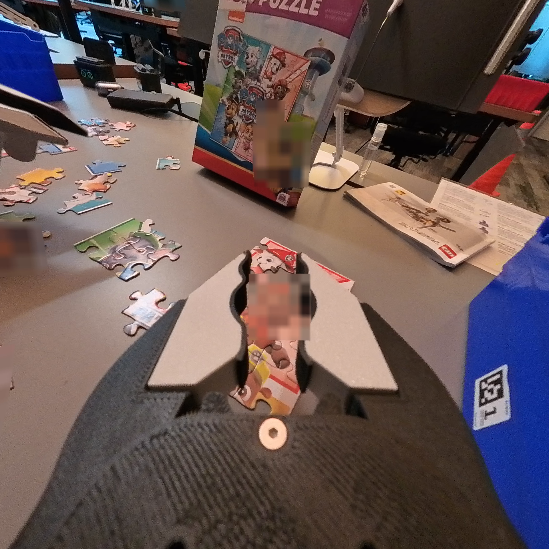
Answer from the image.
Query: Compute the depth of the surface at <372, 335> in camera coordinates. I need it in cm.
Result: 7.9
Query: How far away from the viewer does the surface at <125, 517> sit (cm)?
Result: 3.9
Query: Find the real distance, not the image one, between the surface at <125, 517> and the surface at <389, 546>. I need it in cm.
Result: 4.4
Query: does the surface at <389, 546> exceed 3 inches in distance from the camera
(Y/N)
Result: N
